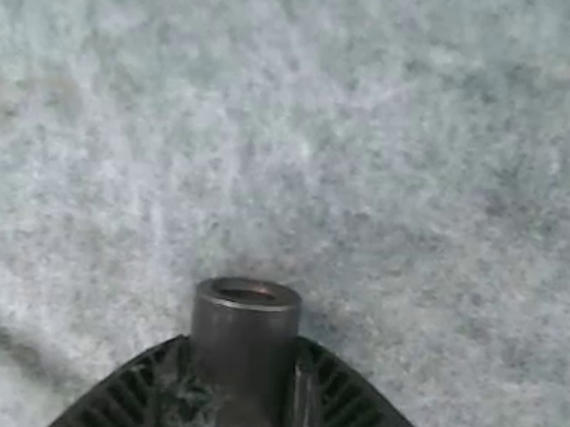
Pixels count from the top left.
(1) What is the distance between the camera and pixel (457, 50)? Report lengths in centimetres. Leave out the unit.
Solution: 11.9
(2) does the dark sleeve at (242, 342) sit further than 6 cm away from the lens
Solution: yes
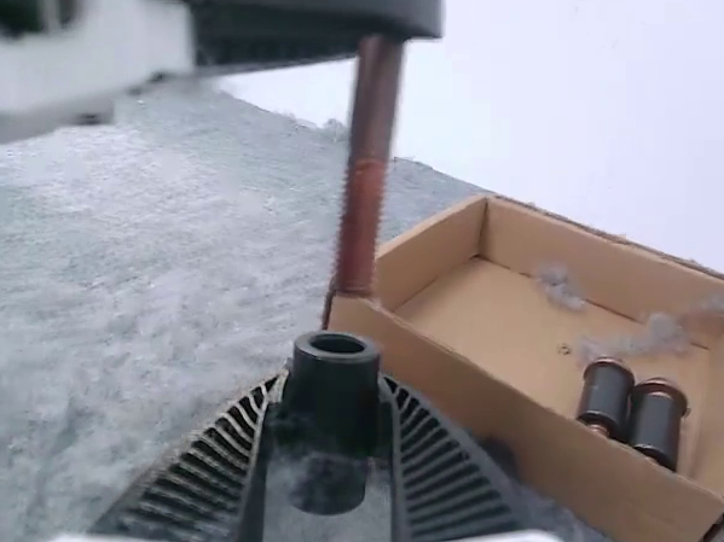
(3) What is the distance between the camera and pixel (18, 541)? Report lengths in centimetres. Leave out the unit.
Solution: 15.8
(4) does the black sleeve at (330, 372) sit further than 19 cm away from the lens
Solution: no
